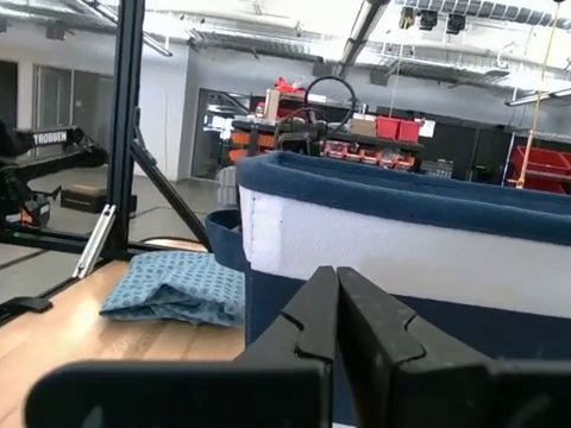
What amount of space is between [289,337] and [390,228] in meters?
0.08

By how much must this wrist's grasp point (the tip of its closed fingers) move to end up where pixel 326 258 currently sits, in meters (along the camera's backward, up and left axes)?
(-0.034, 0.002, -0.002)

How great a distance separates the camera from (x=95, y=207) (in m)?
3.79

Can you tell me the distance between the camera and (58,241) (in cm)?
77.4

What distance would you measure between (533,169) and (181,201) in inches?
150.18

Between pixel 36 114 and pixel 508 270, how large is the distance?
19.231 feet

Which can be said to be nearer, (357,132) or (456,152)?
(357,132)

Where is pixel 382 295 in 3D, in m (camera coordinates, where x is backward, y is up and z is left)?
(-0.082, -0.017, -0.021)

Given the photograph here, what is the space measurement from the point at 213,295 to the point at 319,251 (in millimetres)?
393

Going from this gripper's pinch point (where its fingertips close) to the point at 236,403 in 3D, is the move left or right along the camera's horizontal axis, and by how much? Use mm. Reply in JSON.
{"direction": "left", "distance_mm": 18}

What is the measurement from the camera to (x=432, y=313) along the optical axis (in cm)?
14.4

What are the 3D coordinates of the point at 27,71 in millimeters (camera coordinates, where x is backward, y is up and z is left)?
(-4818, 1759, 3187)

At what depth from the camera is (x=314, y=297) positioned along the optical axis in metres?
0.08

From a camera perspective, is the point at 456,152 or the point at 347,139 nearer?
the point at 347,139

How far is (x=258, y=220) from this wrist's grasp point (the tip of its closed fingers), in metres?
0.05

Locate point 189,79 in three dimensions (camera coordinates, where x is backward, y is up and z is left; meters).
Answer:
(-4.983, 1.735, 1.229)

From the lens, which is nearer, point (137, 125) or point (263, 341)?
point (263, 341)

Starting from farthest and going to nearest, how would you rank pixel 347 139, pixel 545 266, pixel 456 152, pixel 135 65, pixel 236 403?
1. pixel 456 152
2. pixel 347 139
3. pixel 135 65
4. pixel 545 266
5. pixel 236 403

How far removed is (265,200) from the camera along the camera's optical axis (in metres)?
0.14

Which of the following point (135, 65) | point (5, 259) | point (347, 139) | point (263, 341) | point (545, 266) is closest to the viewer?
point (263, 341)

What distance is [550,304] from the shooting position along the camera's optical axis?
13.9 cm

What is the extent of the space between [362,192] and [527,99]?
5320mm

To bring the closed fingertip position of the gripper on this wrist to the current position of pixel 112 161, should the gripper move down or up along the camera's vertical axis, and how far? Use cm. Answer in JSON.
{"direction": "up", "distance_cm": 11.7}

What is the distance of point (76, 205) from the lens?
12.428 ft

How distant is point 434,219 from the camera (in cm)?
13.6

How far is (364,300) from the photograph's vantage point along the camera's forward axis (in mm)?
80

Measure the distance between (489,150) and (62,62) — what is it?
523.4 cm
